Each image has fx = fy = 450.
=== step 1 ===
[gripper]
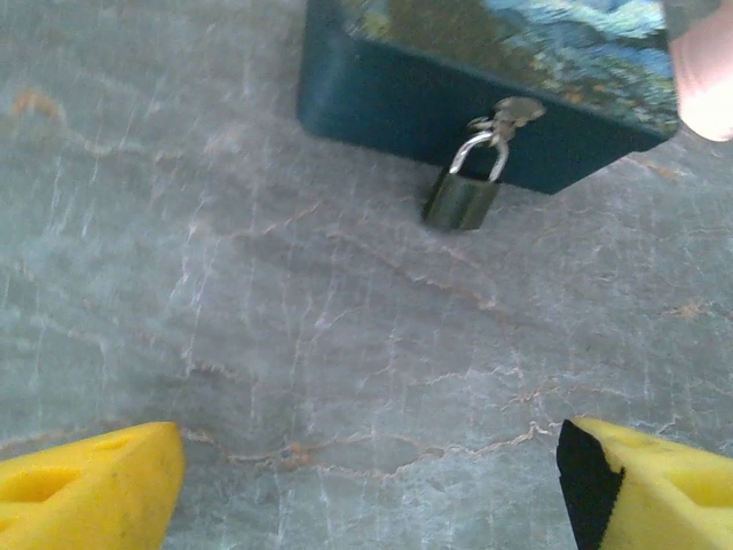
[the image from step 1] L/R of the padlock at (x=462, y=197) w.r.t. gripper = right
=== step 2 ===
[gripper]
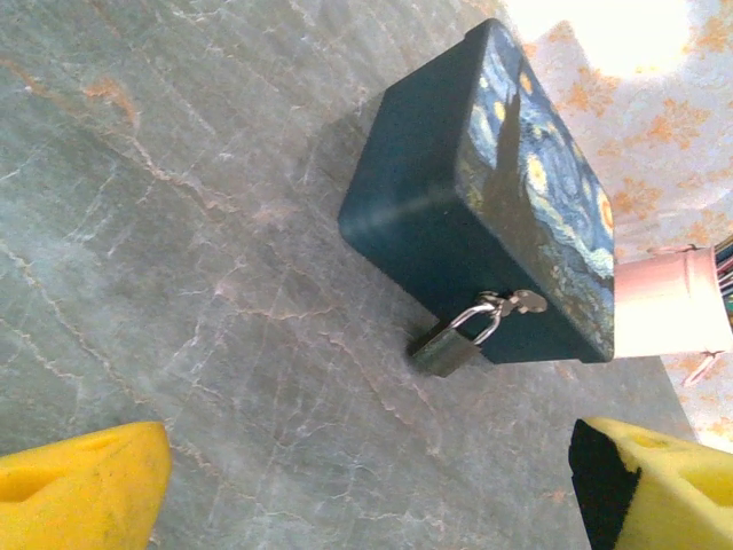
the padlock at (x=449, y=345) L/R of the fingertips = right
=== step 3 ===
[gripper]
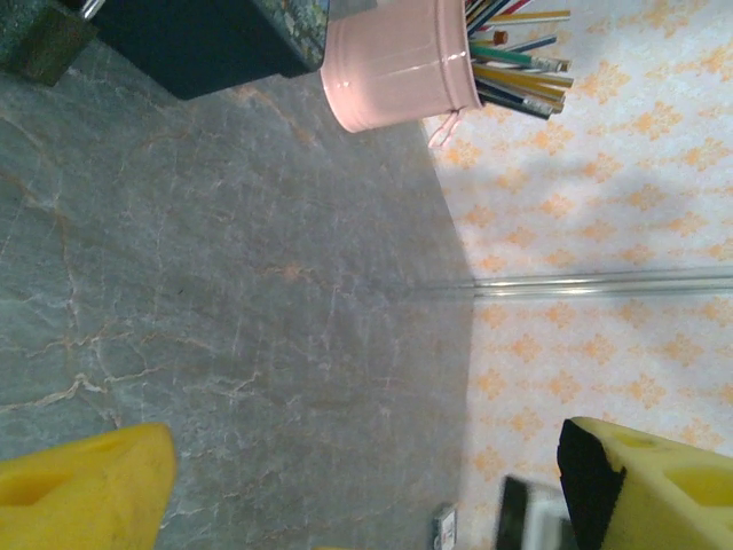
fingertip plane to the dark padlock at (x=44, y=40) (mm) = 90
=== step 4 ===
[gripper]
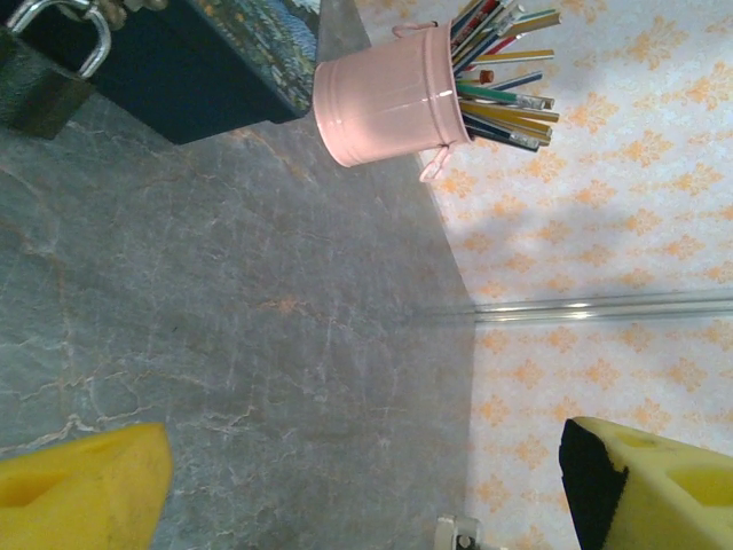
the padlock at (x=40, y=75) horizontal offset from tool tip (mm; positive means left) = 107
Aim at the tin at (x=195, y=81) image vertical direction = up
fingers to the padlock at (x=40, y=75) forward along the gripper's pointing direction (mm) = 89
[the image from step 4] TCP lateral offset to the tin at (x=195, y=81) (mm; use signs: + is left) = 70
